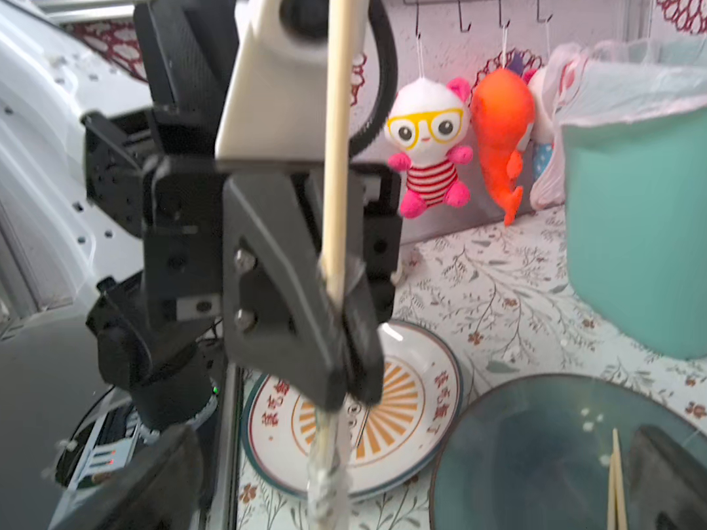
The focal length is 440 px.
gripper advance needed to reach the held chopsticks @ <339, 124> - 5.6 cm.
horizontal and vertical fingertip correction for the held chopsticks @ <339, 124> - 2.3 cm to the left; 5.1 cm up.
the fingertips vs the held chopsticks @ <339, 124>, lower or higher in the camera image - Lower.
